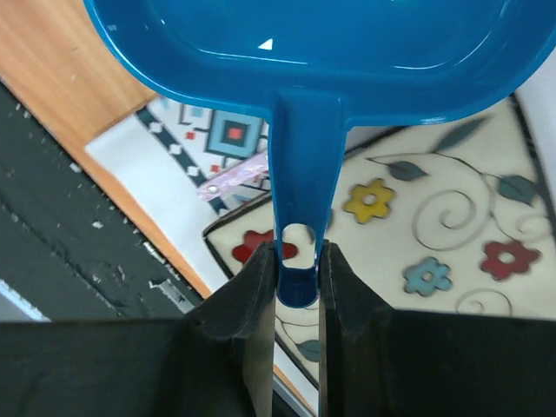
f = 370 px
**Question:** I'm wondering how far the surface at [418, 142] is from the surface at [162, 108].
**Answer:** Roughly 6.1 inches.

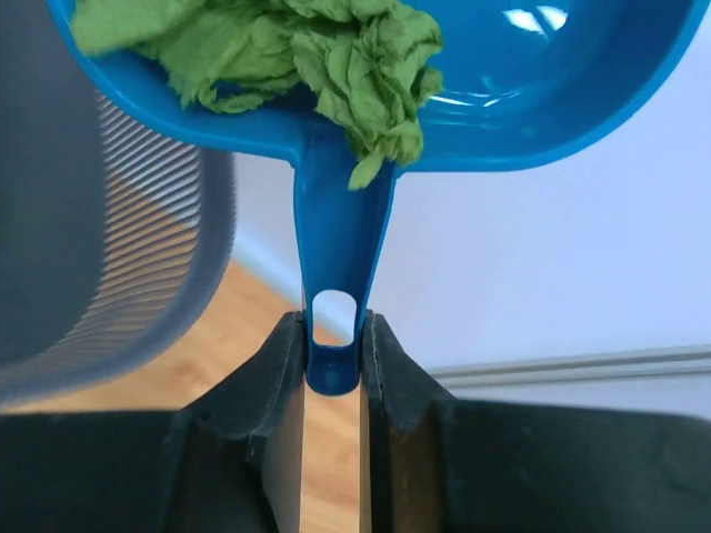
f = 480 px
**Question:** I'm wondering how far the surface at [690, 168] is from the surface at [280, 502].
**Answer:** Roughly 17.5 inches.

